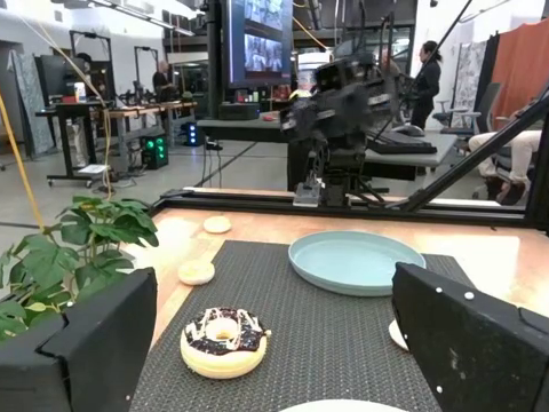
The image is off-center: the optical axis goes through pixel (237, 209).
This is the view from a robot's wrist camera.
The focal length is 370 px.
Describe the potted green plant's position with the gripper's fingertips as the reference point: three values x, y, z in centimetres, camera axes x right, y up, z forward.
-18.2, -4.1, 23.8
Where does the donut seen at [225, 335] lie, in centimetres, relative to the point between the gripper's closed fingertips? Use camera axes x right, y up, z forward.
-2.1, -10.1, 24.5
